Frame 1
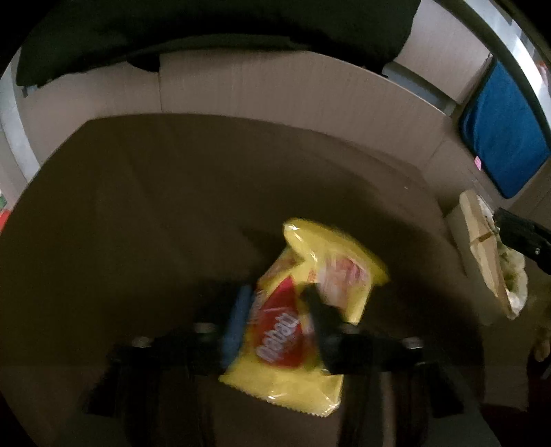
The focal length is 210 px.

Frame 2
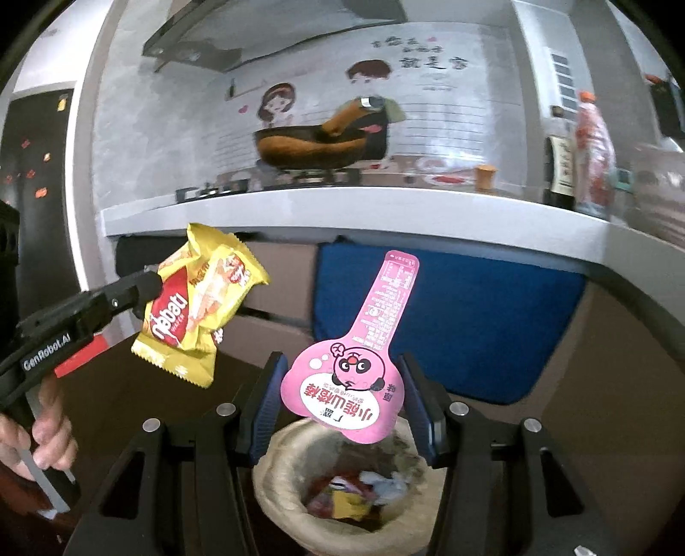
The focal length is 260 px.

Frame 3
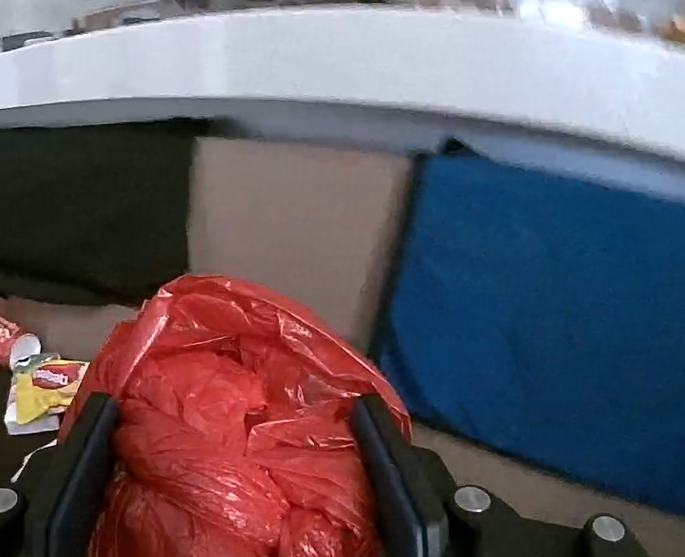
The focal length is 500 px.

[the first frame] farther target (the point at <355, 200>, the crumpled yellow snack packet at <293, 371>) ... The point at <355, 200>.
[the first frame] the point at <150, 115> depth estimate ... 23.5 centimeters.
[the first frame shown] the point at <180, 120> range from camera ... 23.0 centimeters.
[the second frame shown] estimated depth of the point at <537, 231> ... 22.9 centimeters.
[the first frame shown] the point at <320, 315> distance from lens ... 8.9 centimeters.
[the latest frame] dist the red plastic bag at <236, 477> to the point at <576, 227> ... 23.8 centimeters.
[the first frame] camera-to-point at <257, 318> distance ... 9.6 centimeters.
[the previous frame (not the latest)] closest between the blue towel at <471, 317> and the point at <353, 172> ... The blue towel at <471, 317>.
